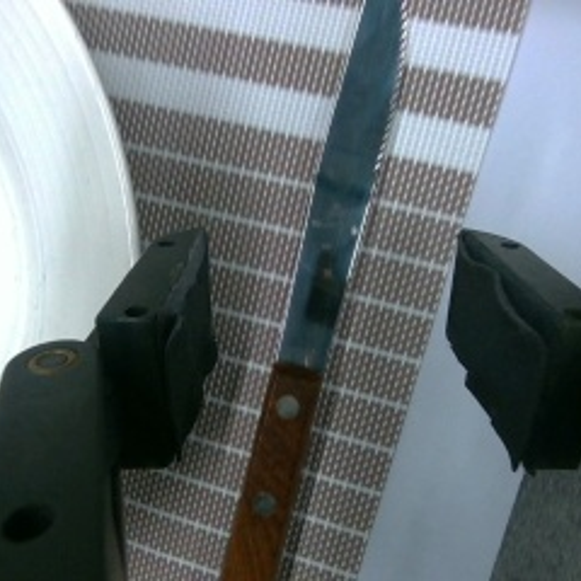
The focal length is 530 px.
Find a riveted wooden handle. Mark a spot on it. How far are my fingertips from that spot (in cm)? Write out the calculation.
Where the fingertips would meet: at (343, 320), depth ~ 11.2 cm
Riveted wooden handle: at (272, 478), depth ~ 14.0 cm
Ahead = object depth - fingertip depth = 14.0 - 11.2 = 2.8 cm
Right of the fingertips ~ -1.6 cm
Down from the fingertips ~ 4.4 cm
Total distance = sqrt(ahead**2 + right**2 + down**2) = sqrt(2.8**2 + (-1.6)**2 + 4.4**2) = 5.5 cm
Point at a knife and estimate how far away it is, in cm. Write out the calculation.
Position in the image: (361, 122)
Opposite edges: (293, 285), (343, 298)
Apparent size = sqrt((343 - 293)**2 + (298 - 285)**2) = 52 px
True size ~ 1.3 cm
Depth = focal length * true size / apparent size = 530 * 1.3 / 52 = 13.2 cm
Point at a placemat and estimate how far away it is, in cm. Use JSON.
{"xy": [219, 68], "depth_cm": 13.8}
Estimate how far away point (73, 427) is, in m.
0.06
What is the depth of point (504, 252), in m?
0.09
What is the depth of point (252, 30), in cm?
13.6
